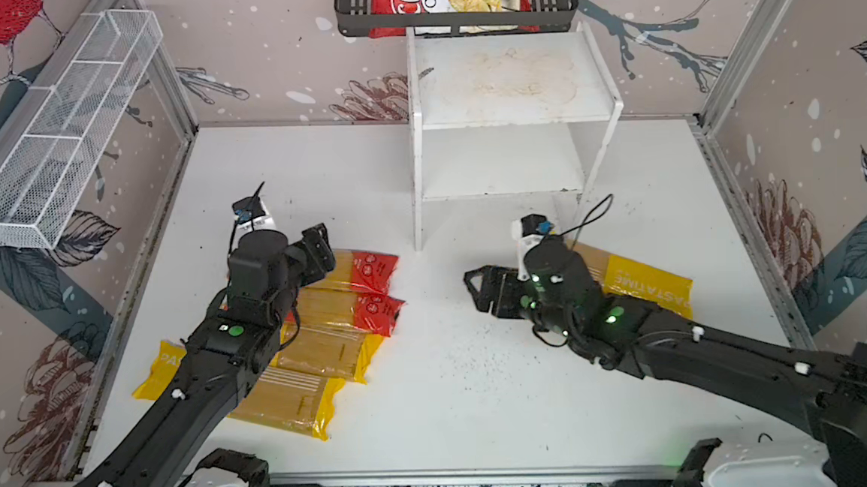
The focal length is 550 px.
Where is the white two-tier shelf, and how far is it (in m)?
(525, 117), 0.782 m
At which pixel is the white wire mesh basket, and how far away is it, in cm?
(75, 116), 81.7 cm
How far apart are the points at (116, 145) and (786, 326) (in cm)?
124.5
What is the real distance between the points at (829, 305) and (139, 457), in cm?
102.7
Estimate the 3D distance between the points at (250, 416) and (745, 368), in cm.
66.6
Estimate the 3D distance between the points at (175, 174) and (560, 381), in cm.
90.0
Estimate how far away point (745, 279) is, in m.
0.996
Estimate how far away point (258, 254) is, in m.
0.619
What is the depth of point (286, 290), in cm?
65.6
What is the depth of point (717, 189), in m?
1.128
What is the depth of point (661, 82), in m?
1.207
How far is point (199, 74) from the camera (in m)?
1.183
